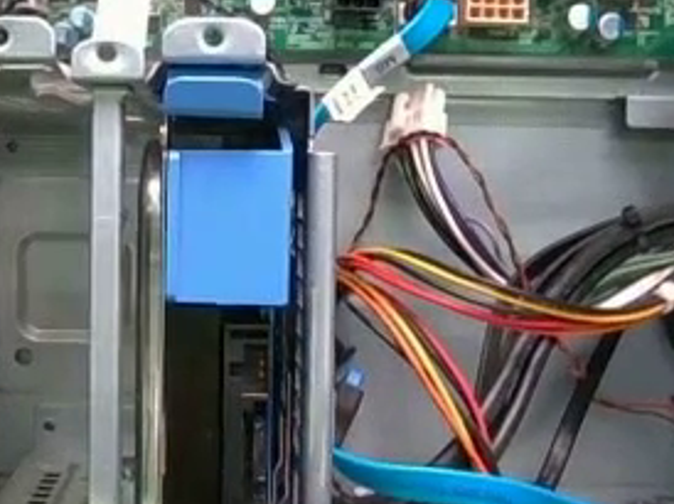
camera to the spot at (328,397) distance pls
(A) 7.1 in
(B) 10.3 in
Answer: (A)
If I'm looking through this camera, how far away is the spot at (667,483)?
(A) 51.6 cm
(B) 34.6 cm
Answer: (B)
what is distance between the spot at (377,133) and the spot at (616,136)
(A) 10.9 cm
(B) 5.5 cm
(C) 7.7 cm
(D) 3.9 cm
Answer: (C)
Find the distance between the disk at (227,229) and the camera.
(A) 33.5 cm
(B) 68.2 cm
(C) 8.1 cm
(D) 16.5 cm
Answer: (D)
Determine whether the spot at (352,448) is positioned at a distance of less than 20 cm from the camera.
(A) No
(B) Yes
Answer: (A)
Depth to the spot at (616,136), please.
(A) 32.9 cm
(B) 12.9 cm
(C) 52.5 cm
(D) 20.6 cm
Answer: (A)
